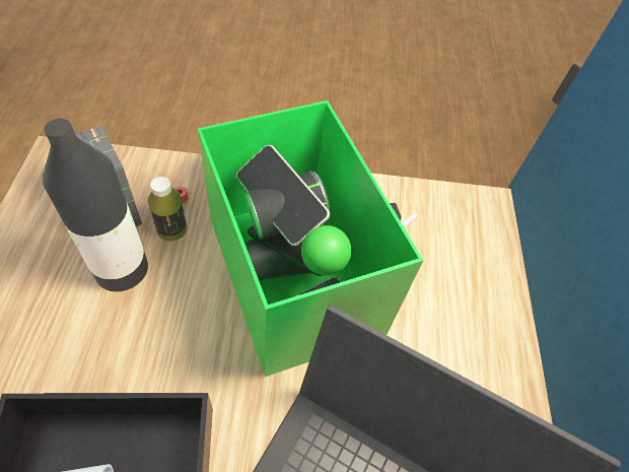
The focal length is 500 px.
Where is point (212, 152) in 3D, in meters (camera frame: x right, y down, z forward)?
(-0.154, -0.125, 0.750)

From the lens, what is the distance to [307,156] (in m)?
0.843

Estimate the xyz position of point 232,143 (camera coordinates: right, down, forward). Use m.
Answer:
(-0.123, -0.139, 0.752)

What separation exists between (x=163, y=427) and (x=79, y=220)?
30.2 cm

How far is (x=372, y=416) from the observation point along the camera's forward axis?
0.658 metres

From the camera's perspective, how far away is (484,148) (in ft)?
7.276

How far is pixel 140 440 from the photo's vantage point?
66.7cm

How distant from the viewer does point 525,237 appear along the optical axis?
2.956ft

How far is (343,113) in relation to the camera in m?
2.279

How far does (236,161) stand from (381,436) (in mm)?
453

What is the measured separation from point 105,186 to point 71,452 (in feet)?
1.168

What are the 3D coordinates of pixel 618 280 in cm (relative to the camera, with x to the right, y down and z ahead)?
(36.6, 5.4, 62.8)

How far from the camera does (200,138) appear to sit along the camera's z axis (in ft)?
2.323

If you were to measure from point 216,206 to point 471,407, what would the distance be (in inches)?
17.06

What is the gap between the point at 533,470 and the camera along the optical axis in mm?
569

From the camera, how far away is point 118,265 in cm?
73.6

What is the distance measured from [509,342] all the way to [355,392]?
299mm

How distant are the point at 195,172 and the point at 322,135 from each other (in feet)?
0.913
